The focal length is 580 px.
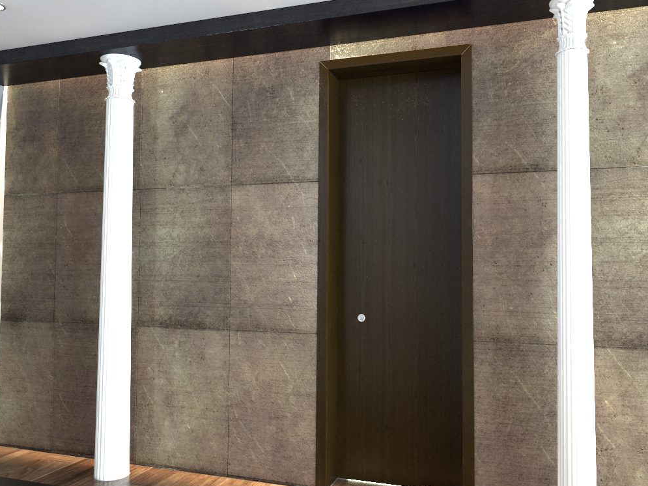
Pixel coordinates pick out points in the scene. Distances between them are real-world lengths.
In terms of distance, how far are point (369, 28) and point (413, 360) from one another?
83.6 inches

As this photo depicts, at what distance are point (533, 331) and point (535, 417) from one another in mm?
492

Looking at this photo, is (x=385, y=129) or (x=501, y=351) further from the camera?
(x=385, y=129)

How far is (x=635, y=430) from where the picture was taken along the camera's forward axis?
315cm

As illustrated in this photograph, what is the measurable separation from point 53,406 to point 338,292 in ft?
7.89

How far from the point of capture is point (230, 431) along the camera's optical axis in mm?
3948

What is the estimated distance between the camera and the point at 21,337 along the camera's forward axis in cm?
458

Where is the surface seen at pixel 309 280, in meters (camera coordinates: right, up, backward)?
(-0.10, -0.25, -3.81)

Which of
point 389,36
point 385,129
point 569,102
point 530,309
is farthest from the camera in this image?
point 385,129

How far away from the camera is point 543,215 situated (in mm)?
3356

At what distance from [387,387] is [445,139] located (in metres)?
1.69

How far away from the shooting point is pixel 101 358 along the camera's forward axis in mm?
3928

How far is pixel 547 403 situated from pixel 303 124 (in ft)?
7.53

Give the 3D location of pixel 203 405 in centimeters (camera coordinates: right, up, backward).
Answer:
(-84, -113, -402)

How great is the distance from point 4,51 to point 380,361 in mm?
3487

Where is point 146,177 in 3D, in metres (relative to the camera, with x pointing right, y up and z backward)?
(-1.31, 0.48, -4.26)

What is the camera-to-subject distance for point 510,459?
3.35 m

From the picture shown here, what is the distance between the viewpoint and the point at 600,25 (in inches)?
130

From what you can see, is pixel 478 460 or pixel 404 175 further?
pixel 404 175

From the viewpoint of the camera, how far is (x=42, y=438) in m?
4.47

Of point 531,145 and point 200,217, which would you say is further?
point 200,217

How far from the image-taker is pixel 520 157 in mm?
3411

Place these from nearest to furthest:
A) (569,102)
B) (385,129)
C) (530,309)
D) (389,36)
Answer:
(569,102), (530,309), (389,36), (385,129)
